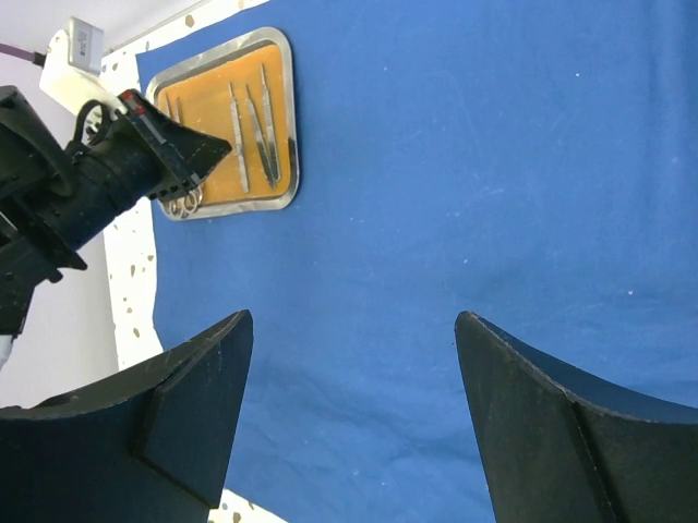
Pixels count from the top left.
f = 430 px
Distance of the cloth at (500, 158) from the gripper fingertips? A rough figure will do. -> The distance separating the cloth at (500, 158) from the fingertips is 24 centimetres.
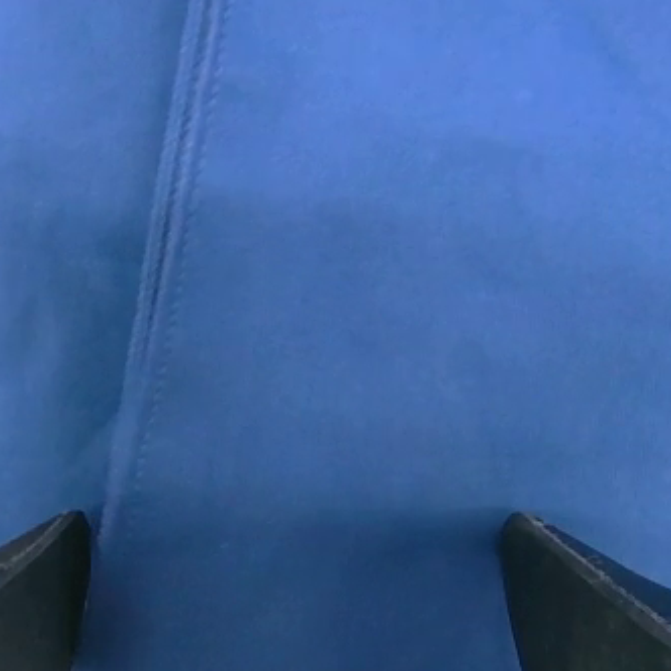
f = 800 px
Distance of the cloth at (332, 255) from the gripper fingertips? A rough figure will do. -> The distance separating the cloth at (332, 255) from the fingertips is 5 centimetres.
